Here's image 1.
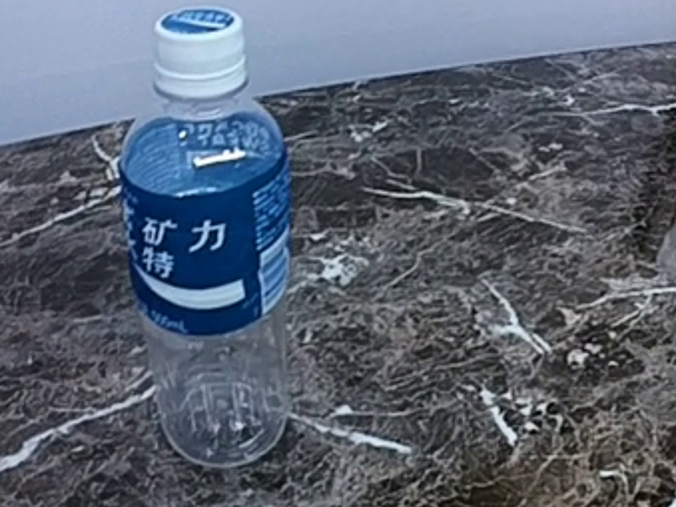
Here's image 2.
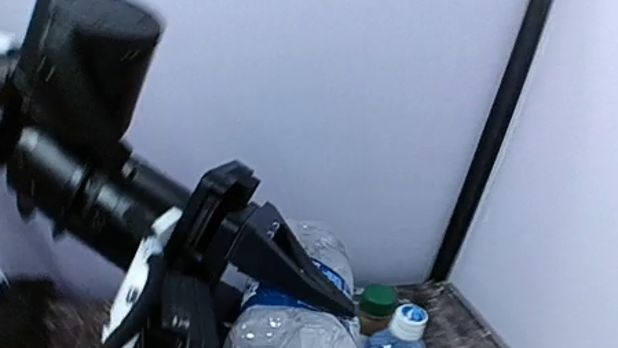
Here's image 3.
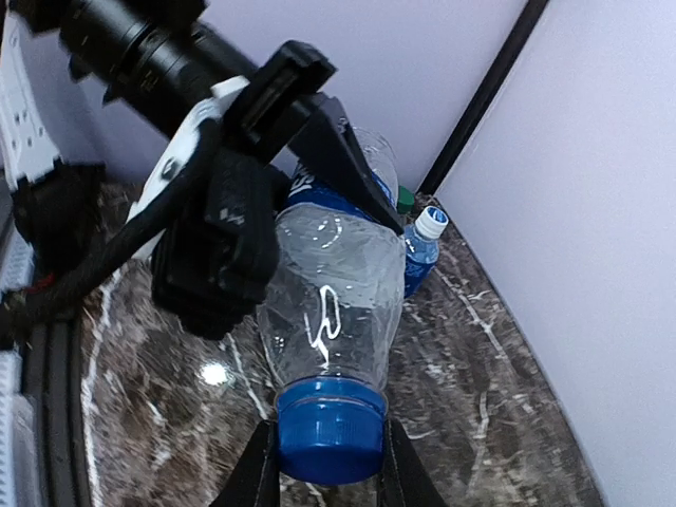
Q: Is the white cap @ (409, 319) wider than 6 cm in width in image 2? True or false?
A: false
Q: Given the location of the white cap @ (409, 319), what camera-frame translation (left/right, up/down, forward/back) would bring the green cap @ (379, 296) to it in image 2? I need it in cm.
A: 2.9 cm to the right; 1.3 cm down; 7.7 cm back
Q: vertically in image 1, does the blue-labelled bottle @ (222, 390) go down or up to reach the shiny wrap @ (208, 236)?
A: up
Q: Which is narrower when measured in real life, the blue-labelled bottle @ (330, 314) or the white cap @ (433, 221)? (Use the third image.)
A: the white cap
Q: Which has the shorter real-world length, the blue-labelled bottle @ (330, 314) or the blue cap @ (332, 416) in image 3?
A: the blue cap
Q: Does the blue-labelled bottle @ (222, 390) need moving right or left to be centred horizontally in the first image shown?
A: right
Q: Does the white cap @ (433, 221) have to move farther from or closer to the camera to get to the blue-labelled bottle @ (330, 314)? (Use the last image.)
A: closer
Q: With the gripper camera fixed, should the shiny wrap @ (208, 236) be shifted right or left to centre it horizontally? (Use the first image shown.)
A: right
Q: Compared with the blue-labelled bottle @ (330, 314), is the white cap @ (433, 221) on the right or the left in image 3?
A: right
